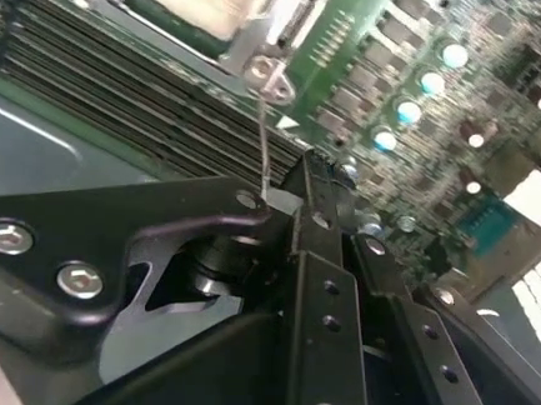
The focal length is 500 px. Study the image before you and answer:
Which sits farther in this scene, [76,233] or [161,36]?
[161,36]

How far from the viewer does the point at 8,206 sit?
7.6cm

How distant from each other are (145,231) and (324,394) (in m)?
0.040

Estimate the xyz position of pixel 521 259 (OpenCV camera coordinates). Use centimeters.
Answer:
(10.3, 2.3, 19.9)

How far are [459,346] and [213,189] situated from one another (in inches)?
2.43

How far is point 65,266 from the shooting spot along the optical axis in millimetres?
71

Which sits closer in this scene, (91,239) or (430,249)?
(91,239)

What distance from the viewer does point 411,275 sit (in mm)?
244

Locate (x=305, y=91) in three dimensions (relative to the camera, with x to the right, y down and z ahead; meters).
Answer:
(0.014, -0.044, 0.198)

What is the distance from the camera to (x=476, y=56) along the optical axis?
0.616 ft

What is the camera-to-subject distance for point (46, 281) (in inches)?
2.64

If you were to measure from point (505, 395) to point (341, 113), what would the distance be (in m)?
0.130

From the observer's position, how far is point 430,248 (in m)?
0.233

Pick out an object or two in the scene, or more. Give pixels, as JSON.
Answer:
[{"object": "thin silvery wire locking lever", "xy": [261, 136]}]

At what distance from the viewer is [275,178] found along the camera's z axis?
0.217 meters

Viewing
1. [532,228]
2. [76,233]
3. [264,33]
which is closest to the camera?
[76,233]

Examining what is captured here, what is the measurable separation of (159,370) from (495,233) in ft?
0.618

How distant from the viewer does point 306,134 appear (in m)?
0.208
